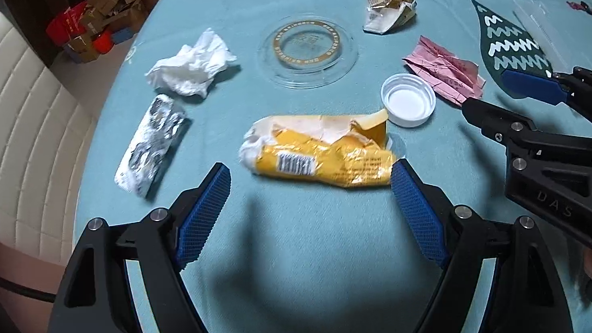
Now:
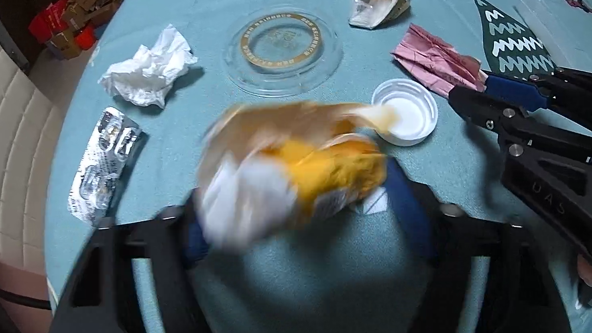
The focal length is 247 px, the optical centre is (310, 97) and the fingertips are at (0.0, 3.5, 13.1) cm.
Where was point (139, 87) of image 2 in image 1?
[185, 79]
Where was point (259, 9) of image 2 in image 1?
[286, 17]
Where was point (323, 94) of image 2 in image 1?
[342, 86]
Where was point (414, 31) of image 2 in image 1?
[423, 43]
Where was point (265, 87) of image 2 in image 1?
[295, 80]
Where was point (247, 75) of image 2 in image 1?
[279, 71]
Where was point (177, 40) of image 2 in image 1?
[216, 42]
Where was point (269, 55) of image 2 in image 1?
[297, 55]
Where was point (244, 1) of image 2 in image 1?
[272, 9]
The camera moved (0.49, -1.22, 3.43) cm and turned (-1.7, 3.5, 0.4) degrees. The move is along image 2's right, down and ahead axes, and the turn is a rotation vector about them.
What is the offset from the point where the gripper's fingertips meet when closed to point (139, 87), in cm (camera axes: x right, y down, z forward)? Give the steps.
Match in image 1: (185, 79)
Lens distortion: too large to triangulate
Estimated depth ≈ 13.7 cm
Right of the camera ≈ -11.5 cm
Down from the camera ≈ -0.7 cm
From the fingertips = (right, down, depth) − fingertips = (-11.5, -0.7, 13.7) − (0.0, 3.5, 13.1) = (-11.5, -4.2, 0.6) cm
Would closing now pinch that exact spot? no
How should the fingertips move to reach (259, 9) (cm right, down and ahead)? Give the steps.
Match in image 1: (286, 17)
Lens distortion: too large to triangulate
Estimated depth ≈ 20.8 cm
Right of the camera ≈ -4.6 cm
Down from the camera ≈ -7.9 cm
From the fingertips = (right, down, depth) − fingertips = (-4.6, -7.9, 20.8) − (0.0, 3.5, 13.1) = (-4.6, -11.4, 7.7) cm
Would closing now pinch that exact spot? no
